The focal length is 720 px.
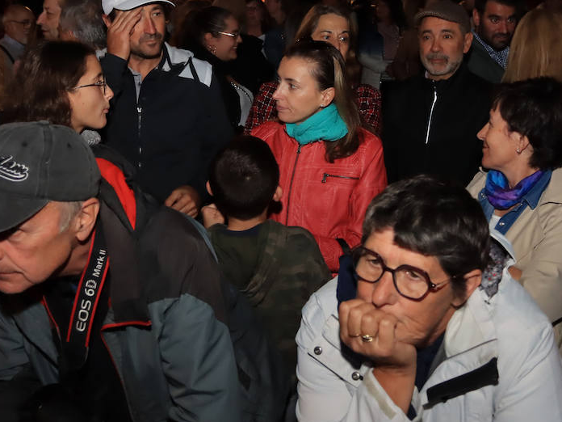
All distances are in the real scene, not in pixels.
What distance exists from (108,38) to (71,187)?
278 centimetres

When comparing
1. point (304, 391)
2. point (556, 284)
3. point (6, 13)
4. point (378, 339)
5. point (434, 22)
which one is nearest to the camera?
point (378, 339)

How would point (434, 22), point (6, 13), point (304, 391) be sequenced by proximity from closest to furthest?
point (304, 391)
point (434, 22)
point (6, 13)

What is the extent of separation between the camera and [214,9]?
248 inches

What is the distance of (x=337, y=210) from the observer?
3.89 meters

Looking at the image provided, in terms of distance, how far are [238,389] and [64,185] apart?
789mm

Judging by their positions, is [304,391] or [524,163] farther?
[524,163]

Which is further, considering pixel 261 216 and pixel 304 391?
pixel 261 216

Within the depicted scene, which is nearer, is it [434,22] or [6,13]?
[434,22]

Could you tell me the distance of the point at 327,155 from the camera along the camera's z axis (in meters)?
3.90

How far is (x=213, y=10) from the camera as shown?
6.26 meters

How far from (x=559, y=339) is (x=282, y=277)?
46.4 inches

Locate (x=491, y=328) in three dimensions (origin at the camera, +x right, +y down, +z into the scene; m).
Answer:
(0.56, 0.31, 1.91)

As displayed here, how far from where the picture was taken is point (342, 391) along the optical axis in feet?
6.81

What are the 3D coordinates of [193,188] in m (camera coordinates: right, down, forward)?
(-0.51, -0.13, 4.21)

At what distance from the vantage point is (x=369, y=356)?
1.84 meters

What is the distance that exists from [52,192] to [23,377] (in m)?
0.81

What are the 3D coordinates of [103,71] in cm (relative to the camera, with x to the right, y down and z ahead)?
(-106, -84, 434)

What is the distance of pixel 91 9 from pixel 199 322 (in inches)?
144

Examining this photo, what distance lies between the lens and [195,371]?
2.09m

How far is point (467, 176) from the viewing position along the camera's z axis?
4521 millimetres

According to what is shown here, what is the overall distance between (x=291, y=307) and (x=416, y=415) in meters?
1.23

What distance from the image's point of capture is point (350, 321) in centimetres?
184
